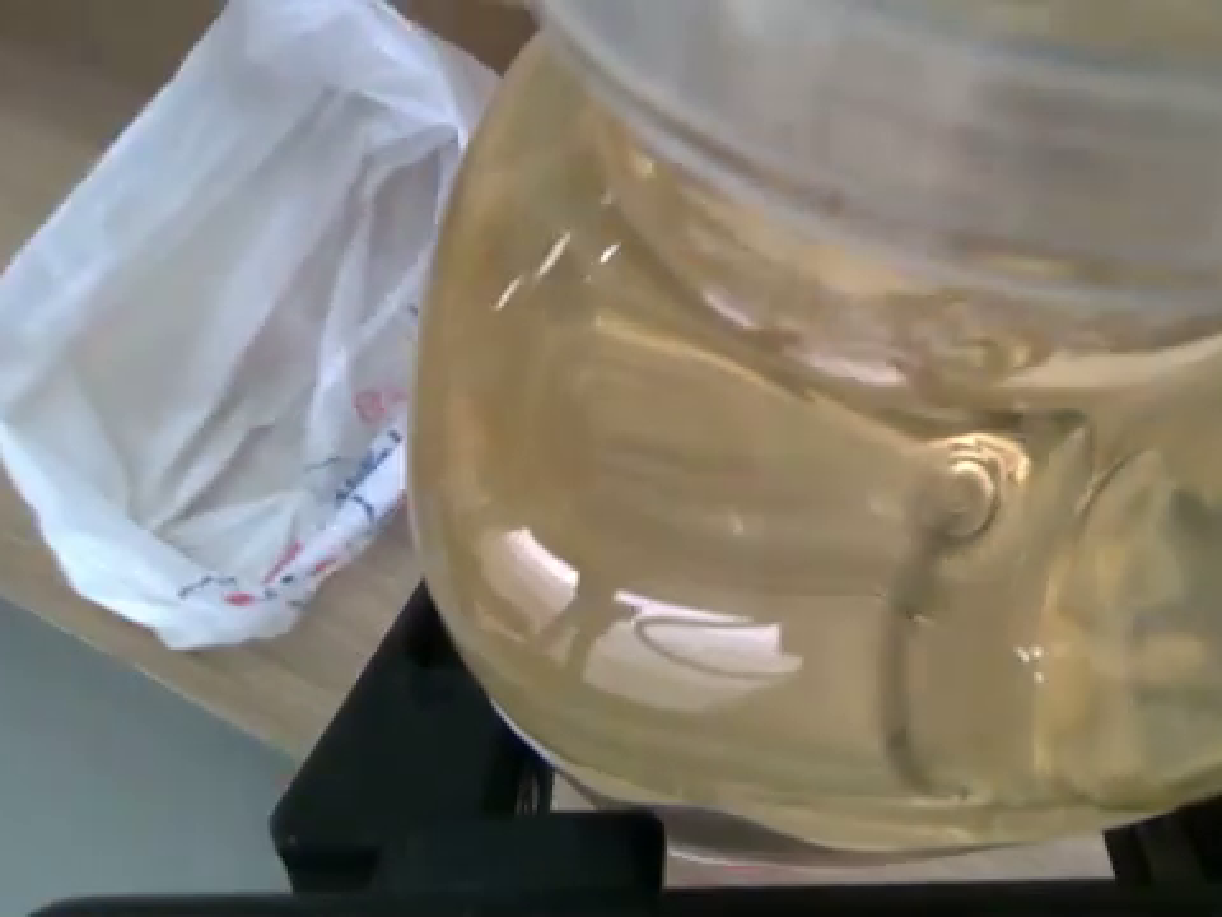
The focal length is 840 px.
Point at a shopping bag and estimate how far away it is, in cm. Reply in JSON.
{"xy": [189, 436], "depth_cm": 46.5}
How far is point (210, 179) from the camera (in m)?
0.444
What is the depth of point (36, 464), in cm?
41.6
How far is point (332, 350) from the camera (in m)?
0.488
